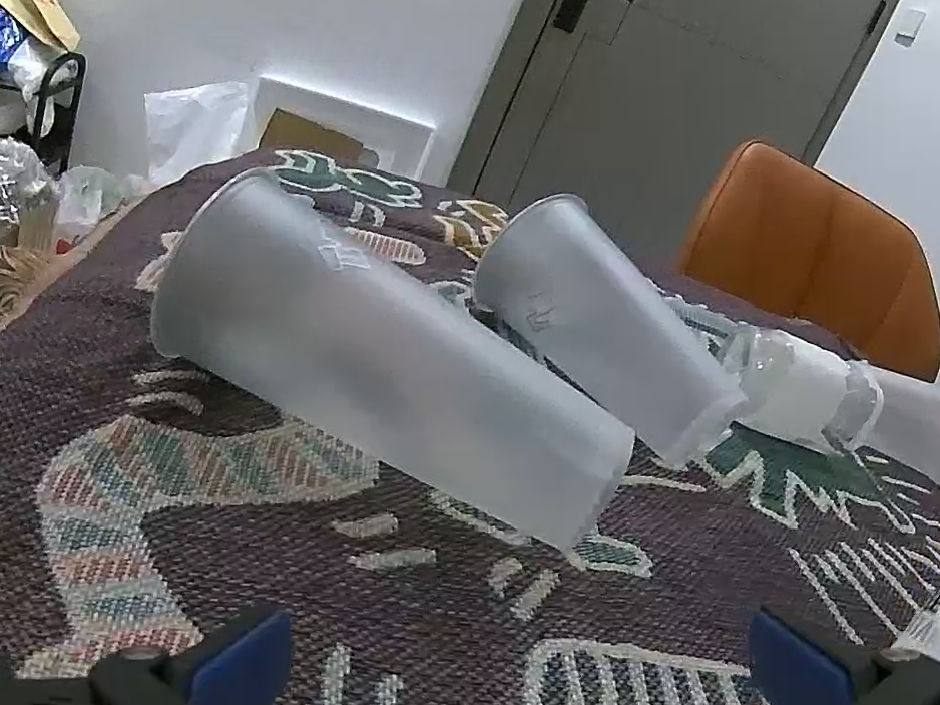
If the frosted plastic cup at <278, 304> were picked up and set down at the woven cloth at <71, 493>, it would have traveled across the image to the left.
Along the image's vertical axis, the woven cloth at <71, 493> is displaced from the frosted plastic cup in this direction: down.
